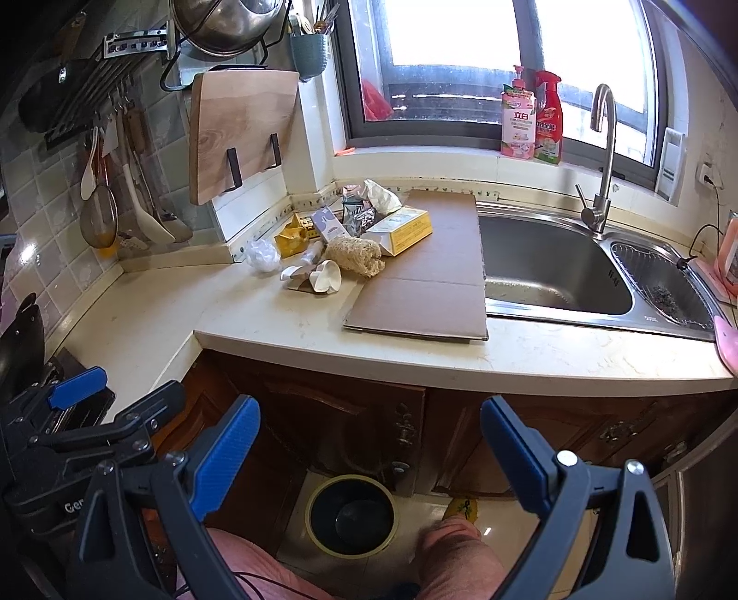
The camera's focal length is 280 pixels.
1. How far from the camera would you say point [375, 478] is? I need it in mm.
about 670 mm
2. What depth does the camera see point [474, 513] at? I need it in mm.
about 680 mm
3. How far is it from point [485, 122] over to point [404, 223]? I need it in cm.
about 55.6 cm
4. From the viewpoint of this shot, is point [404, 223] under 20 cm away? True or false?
false
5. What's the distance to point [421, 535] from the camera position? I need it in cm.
about 68.6 cm
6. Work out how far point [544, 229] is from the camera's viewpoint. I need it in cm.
about 56.2 cm
